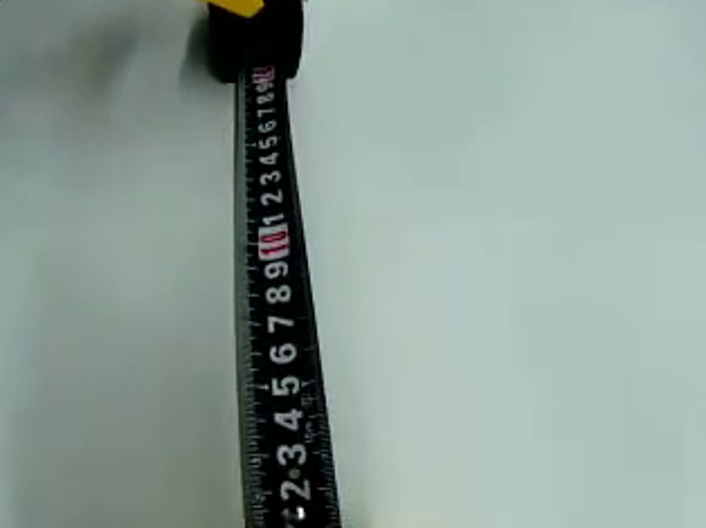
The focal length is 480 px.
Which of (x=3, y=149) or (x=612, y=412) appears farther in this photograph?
(x=3, y=149)

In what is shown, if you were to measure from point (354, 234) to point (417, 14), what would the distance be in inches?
7.01

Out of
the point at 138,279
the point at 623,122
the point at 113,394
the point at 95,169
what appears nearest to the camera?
the point at 113,394

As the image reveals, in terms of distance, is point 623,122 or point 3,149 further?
point 623,122

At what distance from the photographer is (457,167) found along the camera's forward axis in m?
0.199

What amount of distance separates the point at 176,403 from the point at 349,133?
0.133m

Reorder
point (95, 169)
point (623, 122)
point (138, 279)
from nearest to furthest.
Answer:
point (138, 279) < point (95, 169) < point (623, 122)

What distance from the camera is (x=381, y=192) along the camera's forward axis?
188mm

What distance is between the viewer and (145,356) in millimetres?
146

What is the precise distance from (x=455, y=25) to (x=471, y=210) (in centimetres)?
14.9

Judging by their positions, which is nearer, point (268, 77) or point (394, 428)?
point (394, 428)

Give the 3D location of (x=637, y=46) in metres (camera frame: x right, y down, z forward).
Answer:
(0.220, -0.172, 0.292)

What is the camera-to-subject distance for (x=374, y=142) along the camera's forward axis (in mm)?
203

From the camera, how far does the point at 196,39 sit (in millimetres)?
244

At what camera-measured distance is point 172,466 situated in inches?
5.06

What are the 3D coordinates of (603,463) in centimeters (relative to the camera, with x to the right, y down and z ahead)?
(8.8, 6.5, 13.7)

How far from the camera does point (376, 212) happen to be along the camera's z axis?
0.183 m

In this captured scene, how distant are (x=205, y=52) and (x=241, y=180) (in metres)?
0.112

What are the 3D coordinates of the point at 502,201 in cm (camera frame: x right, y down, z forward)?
(6.2, -2.7, 19.1)

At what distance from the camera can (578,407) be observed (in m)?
0.147

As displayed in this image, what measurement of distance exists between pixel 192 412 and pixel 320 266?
6.7cm

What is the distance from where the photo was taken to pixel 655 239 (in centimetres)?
19.0

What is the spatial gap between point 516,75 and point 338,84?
0.332 feet
